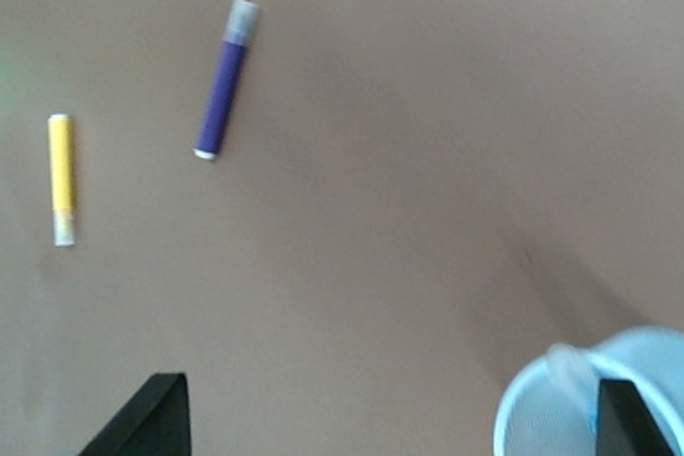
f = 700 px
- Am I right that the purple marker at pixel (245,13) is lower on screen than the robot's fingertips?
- No.
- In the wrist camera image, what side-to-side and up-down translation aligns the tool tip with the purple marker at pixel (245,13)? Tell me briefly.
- Translate 145 mm to the left and 115 mm up.
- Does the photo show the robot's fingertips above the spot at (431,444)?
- Yes.
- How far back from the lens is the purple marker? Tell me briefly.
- I'd estimate 553 mm.
